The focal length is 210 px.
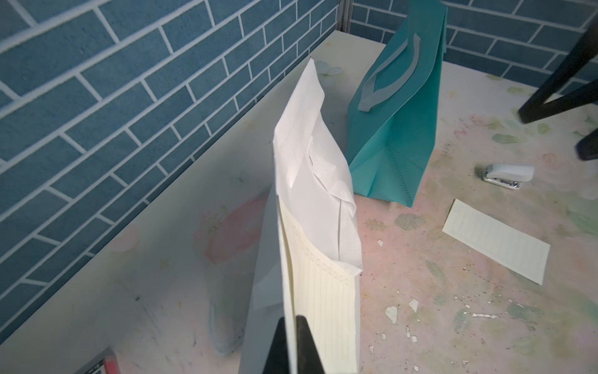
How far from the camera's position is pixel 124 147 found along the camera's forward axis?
345 mm

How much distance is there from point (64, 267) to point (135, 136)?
24.1cm

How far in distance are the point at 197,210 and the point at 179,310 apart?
0.533 feet

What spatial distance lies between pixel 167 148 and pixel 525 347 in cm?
63.4

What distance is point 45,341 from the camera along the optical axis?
32.0 centimetres

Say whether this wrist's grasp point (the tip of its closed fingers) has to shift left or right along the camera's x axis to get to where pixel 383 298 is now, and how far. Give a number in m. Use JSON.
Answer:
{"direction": "right", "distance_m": 0.137}

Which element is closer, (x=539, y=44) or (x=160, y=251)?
(x=160, y=251)

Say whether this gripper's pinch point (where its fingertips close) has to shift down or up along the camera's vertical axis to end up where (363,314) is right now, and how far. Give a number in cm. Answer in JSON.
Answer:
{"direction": "down", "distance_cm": 10.5}

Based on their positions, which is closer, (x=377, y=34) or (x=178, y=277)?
(x=178, y=277)

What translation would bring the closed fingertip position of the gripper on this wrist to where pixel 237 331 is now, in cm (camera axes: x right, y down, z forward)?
(-8.0, 12.9, 21.3)

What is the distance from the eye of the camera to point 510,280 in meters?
0.313

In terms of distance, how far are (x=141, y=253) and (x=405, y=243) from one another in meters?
0.458

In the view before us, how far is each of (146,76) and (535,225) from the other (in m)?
0.668

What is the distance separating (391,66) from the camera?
0.320 m

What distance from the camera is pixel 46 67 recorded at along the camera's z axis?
0.239m

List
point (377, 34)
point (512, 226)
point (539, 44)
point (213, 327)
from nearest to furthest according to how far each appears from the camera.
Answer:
point (213, 327), point (512, 226), point (539, 44), point (377, 34)

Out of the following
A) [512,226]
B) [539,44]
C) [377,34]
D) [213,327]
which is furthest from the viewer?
[377,34]

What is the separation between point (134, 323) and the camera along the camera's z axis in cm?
32.3

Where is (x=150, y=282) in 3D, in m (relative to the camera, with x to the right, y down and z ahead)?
(-0.237, 0.127, 0.350)

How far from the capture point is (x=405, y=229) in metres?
0.358

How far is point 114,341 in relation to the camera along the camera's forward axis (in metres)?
0.314

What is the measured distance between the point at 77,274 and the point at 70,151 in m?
0.210

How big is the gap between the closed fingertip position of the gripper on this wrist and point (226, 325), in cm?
26.8

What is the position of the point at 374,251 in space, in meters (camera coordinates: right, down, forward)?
(0.135, 0.078, 0.345)

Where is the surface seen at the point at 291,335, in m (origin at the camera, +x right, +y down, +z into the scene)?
(0.000, 0.043, 0.072)

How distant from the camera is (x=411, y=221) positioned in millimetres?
363

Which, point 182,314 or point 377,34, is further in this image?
point 377,34
